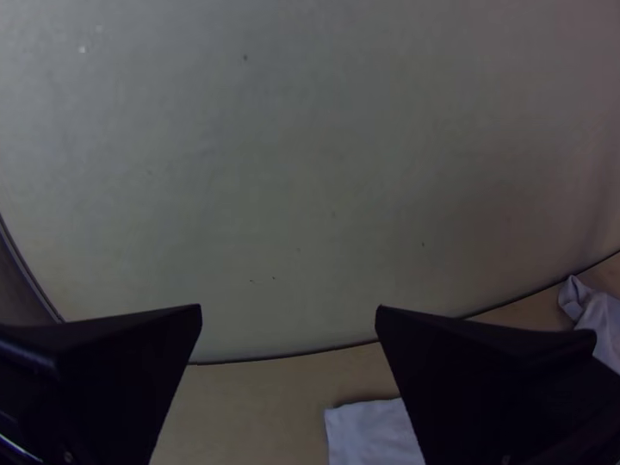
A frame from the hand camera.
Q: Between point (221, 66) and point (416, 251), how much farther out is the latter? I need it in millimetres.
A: Relative to the camera, point (416, 251) is deeper than point (221, 66) by 114 mm.
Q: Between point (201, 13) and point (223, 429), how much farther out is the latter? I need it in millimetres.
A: Relative to the camera, point (223, 429) is deeper than point (201, 13) by 105 mm.
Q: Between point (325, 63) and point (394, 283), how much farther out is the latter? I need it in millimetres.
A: Relative to the camera, point (394, 283) is deeper than point (325, 63) by 128 mm.
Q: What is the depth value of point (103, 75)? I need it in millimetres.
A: Point (103, 75) has a depth from the camera of 240 mm.
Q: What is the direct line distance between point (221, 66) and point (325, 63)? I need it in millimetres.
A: distance from point (221, 66) to point (325, 63) is roughly 105 mm
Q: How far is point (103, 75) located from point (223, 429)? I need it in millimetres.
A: The 3D distance between point (103, 75) and point (223, 429) comes to 476 mm.
